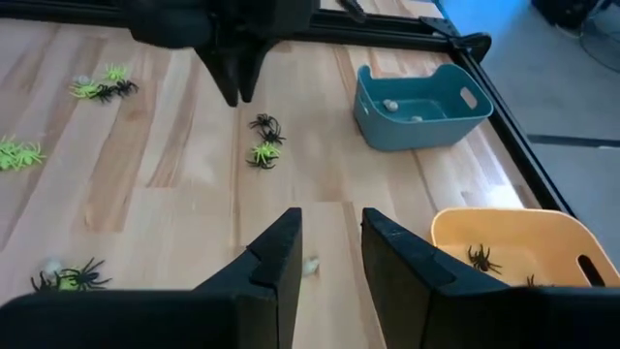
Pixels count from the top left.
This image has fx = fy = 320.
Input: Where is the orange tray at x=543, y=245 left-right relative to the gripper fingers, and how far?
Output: 22.0 cm right
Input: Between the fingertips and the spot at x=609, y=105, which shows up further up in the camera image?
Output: the spot at x=609, y=105
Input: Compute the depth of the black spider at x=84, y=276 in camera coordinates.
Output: approx. 25.0 cm
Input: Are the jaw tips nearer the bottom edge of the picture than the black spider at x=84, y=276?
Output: no
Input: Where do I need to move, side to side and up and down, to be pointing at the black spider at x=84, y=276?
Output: 19.0 cm left / 11.2 cm down
